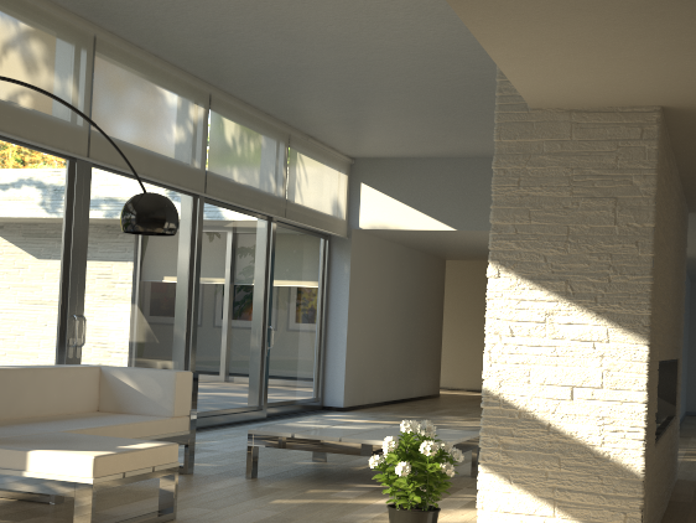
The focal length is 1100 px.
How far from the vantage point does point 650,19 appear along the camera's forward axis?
3451 millimetres

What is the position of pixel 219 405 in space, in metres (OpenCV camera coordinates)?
(-1.22, 1.37, 10.35)

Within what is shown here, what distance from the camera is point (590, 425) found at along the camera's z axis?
4648mm

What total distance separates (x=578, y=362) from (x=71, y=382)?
322cm

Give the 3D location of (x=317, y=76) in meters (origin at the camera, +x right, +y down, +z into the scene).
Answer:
(-0.25, -1.53, 9.15)

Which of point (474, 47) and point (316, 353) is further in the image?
point (316, 353)

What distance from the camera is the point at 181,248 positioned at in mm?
9353

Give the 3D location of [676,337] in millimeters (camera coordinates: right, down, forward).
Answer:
(2084, 485, 7013)

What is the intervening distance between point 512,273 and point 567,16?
157 centimetres

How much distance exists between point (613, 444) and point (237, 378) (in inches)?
256

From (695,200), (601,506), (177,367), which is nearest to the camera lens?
(601,506)

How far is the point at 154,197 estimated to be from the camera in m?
5.20

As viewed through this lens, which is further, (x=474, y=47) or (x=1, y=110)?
(x=474, y=47)

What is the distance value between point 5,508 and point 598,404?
113 inches

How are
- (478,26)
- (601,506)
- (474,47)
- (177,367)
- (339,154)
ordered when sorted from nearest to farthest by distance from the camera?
(478,26)
(601,506)
(474,47)
(177,367)
(339,154)

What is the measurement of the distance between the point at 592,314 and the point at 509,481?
0.80 meters

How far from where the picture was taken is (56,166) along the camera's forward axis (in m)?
7.58

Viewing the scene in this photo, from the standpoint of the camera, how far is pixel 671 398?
25.0 feet

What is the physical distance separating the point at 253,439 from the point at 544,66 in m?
3.53

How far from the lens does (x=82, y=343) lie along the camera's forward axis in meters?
7.78

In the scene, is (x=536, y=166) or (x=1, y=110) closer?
(x=536, y=166)

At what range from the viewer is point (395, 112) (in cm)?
1046

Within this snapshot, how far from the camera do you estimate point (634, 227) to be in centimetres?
465
